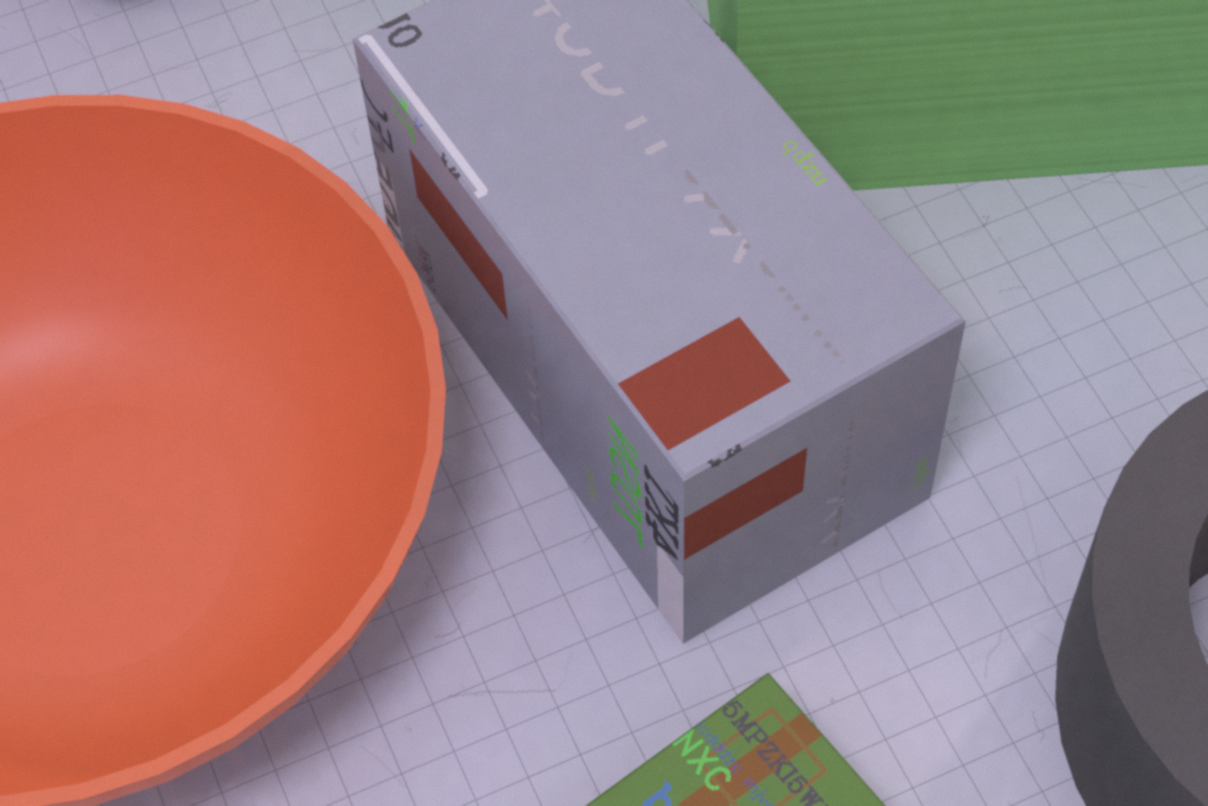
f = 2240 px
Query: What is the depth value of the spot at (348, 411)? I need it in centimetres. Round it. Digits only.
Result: 48
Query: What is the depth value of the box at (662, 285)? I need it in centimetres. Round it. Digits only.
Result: 43
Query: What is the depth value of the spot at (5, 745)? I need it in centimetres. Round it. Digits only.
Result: 45
